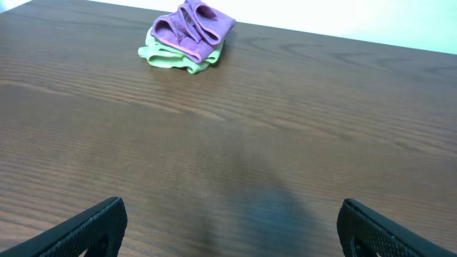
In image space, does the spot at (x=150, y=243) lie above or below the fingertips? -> below
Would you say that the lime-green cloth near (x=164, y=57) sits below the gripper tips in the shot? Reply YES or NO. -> NO
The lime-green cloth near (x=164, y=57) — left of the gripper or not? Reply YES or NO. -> YES
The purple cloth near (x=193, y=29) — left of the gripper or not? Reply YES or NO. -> YES
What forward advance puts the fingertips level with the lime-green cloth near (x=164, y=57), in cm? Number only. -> 32
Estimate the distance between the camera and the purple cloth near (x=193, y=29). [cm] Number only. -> 36
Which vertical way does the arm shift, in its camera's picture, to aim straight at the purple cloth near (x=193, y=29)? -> up
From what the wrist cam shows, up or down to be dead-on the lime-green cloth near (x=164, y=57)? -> up
